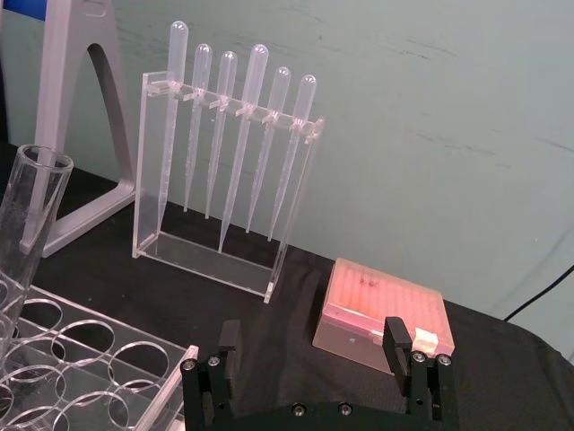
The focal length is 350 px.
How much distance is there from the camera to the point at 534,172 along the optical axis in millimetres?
657

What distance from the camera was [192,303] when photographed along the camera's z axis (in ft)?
1.146

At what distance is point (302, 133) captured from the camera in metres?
0.301

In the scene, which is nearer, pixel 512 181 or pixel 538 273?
pixel 512 181

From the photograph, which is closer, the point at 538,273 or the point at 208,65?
the point at 208,65

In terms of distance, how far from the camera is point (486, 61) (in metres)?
0.593

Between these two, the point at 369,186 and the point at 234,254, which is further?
the point at 369,186

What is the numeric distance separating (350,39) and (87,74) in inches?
22.87

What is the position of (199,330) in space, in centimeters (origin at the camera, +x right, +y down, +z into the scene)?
(-8.0, 10.5, 32.4)

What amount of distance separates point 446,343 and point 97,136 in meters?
0.864

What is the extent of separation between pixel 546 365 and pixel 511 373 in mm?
60

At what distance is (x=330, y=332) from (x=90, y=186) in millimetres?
383

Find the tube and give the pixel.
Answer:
(32,215)

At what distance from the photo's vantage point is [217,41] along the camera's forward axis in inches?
26.88

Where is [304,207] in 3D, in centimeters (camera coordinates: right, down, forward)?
(4.1, -1.9, 80.0)

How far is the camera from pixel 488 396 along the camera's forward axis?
0.344m

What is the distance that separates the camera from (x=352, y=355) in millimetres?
335

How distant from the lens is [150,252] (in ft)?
1.273
